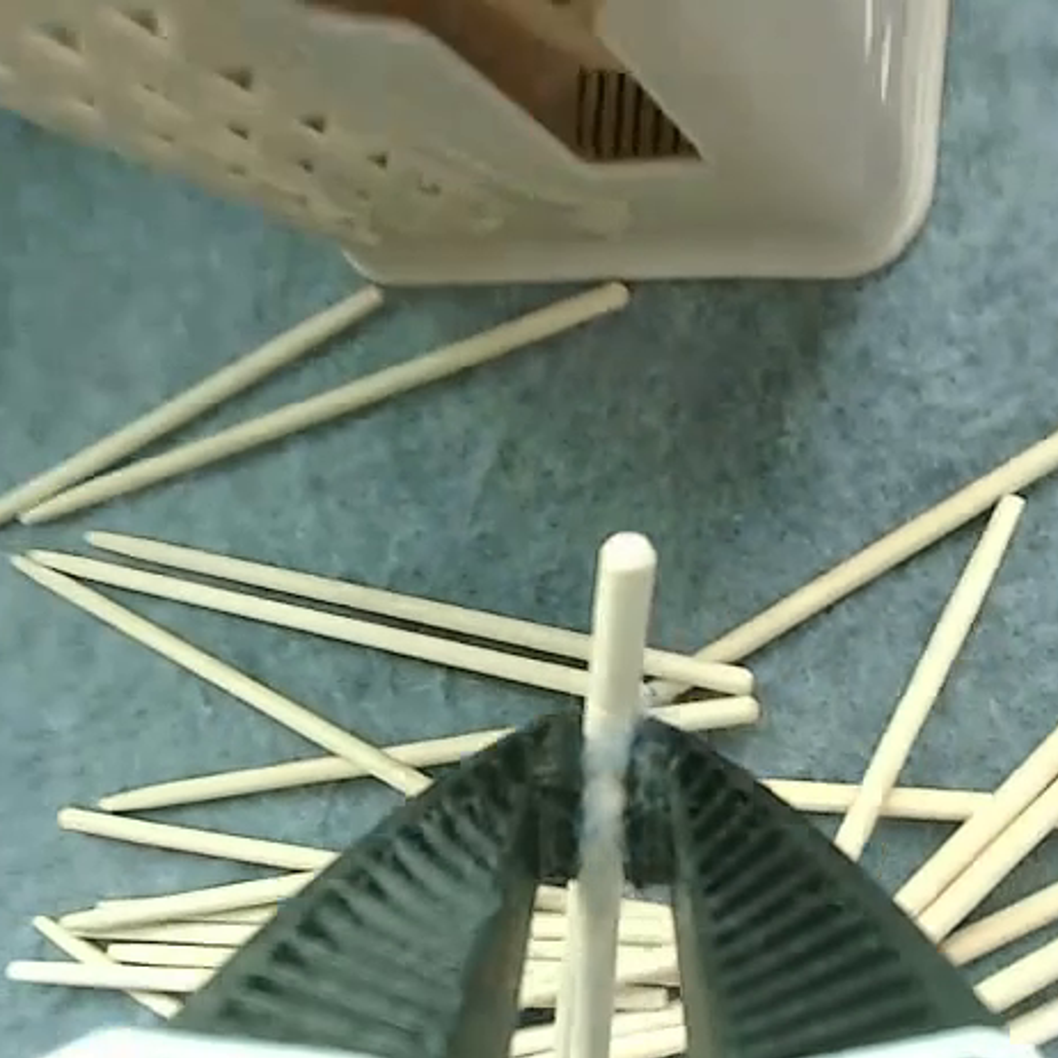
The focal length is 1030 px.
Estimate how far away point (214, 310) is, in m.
0.278
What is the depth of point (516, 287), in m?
0.244
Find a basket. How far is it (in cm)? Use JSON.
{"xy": [793, 138], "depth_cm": 15.8}
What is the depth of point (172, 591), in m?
0.276
